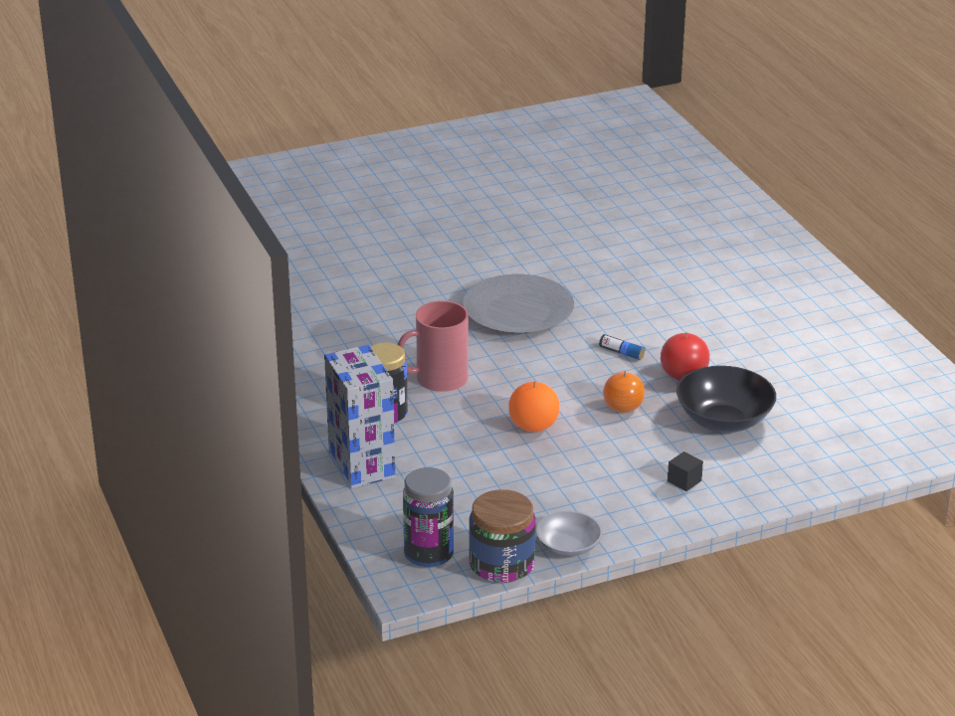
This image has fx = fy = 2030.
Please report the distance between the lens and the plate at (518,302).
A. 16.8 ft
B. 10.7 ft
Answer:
B
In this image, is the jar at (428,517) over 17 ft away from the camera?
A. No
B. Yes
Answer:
A
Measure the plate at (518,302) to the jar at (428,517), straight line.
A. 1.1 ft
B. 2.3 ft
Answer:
B
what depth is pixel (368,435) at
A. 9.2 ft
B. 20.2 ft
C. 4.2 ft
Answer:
A
